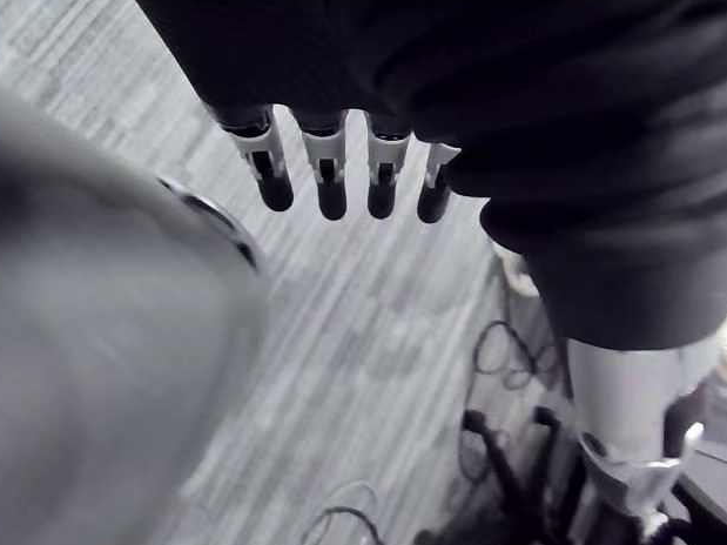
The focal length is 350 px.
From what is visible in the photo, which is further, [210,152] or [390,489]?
[390,489]

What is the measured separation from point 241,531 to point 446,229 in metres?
0.822

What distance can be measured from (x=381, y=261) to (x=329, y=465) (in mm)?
489

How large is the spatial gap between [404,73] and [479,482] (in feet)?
4.269

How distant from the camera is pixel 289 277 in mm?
722

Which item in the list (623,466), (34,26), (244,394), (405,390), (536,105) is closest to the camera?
(536,105)

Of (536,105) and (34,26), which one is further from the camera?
(34,26)

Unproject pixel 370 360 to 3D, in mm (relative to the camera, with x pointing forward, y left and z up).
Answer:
(845, -18, -211)

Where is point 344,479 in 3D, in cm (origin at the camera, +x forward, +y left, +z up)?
(83.6, 4.4, -49.6)

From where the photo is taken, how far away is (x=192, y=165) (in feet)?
2.004

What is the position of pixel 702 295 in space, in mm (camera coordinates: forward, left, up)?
(62, -60, -4)

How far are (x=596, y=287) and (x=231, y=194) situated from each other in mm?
661

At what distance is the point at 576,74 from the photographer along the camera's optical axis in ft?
0.155

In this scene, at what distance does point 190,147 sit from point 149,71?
0.120 m

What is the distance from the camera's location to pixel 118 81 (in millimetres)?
553

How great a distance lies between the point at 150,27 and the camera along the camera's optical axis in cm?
57.0

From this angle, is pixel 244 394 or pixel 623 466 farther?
pixel 244 394

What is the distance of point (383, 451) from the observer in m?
0.890

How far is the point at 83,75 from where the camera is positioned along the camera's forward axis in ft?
1.747

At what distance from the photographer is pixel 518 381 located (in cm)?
115.4

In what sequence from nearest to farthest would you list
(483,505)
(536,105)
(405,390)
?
(536,105), (405,390), (483,505)

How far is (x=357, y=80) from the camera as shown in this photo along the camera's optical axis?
74 mm

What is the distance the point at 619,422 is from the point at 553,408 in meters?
1.426
